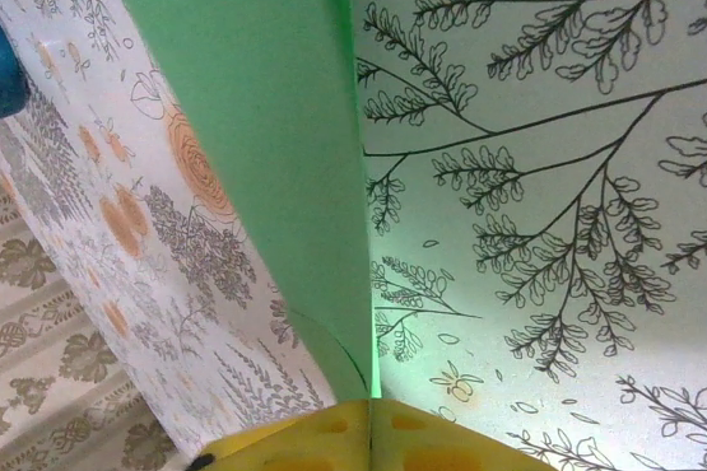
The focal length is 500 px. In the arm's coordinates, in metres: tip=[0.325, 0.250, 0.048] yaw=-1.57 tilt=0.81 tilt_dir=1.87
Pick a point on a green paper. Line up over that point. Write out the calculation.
Green paper: at (241, 15)
Going straight down, the gripper lands at: (477, 323)
Error right in the picture ~ -0.067 m
Error up in the picture ~ 0.056 m
Picture right, in the arm's axes = (cos(yaw), sin(yaw)) = (cos(-1.57), sin(-1.57)) = (0.001, -1.000)
Picture up, in the arm's axes = (-sin(yaw), cos(yaw)) = (1.000, 0.001)
Move = error right * picture right + error up * picture up = -0.067 * (0.001, -1.000) + 0.056 * (1.000, 0.001) = (0.056, 0.067) m
Target = tip + move = (0.325, 0.250) + (0.056, 0.067) = (0.381, 0.317) m
Distance to move = sqrt(0.056**2 + 0.067**2) = 0.087 m
Lined up before the move (within 0.02 m)? 0.087 >= 0.02, so no
